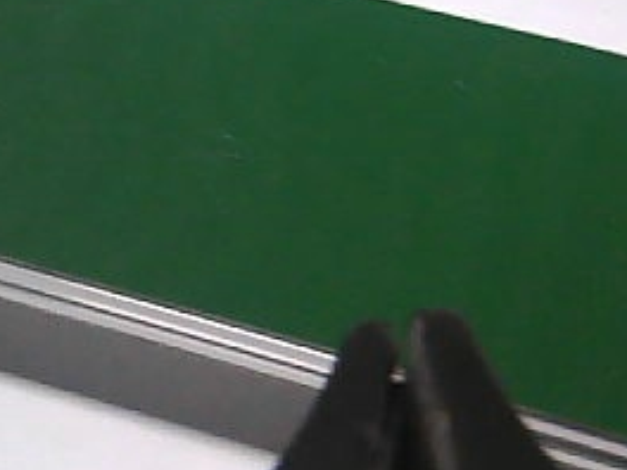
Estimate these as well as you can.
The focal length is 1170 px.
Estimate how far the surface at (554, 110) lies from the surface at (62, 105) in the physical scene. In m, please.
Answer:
0.166
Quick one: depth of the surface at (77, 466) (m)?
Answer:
0.397
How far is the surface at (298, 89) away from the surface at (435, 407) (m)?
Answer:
0.312
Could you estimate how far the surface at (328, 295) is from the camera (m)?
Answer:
0.350
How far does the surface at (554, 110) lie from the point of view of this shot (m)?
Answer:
0.392
